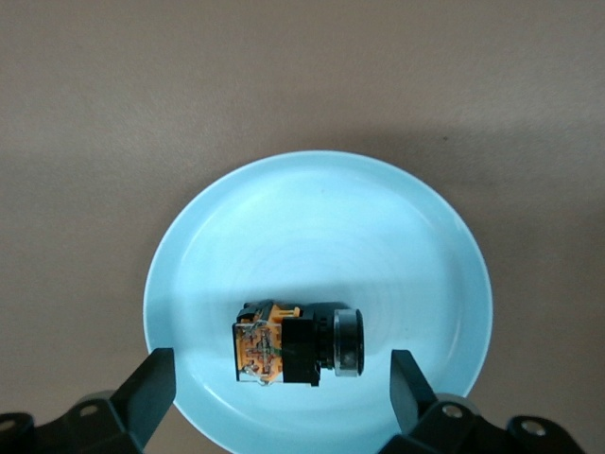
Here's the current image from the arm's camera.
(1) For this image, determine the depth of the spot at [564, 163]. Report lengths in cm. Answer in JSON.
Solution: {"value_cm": 19.8}
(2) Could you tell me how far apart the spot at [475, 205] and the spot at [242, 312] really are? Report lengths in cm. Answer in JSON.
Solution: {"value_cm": 14.1}
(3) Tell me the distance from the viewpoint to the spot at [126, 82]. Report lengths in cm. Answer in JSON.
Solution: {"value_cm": 18.9}
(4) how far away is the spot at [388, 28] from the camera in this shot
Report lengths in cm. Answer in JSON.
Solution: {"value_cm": 18.3}
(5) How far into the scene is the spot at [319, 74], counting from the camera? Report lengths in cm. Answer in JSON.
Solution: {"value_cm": 18.8}
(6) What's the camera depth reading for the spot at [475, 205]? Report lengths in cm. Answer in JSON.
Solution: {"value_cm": 20.3}
